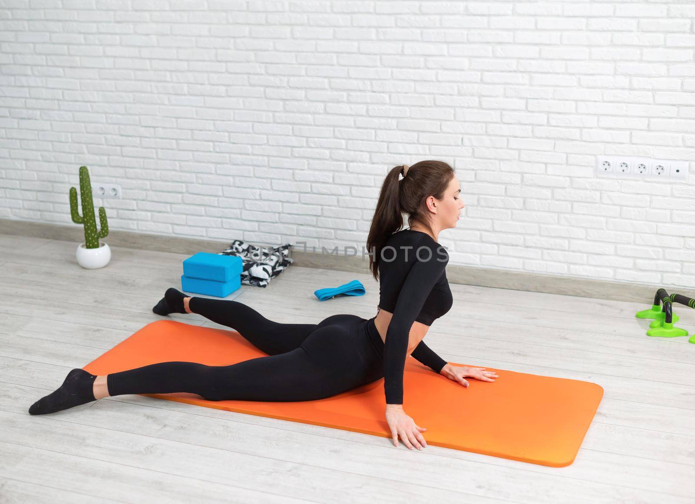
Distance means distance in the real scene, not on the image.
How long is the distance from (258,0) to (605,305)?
2.48 meters

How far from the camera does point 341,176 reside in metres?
4.03

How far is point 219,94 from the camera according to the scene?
4102 millimetres

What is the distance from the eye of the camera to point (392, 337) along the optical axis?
2.35 m

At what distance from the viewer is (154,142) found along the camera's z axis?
430 cm

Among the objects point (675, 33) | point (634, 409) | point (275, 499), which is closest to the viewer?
point (275, 499)

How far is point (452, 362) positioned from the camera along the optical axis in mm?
3082

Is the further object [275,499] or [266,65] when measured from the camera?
[266,65]

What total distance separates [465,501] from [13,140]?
375cm

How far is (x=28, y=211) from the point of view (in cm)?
465

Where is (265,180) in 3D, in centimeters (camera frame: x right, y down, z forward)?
(-48, -42, 417)

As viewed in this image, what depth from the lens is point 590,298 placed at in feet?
12.4

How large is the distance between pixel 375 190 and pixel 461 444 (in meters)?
1.88

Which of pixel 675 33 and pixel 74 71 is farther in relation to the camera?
pixel 74 71

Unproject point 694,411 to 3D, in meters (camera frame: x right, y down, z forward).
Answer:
(1.31, 0.60, 2.66)

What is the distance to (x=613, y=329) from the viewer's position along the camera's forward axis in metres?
3.39

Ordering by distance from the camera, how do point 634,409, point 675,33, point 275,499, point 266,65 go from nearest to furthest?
point 275,499
point 634,409
point 675,33
point 266,65

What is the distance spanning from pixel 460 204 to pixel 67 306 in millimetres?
2193

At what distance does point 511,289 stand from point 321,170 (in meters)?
1.26

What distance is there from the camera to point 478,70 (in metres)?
3.65

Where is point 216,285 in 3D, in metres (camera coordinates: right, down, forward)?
(-0.70, 0.18, 3.78)

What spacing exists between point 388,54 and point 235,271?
142 centimetres
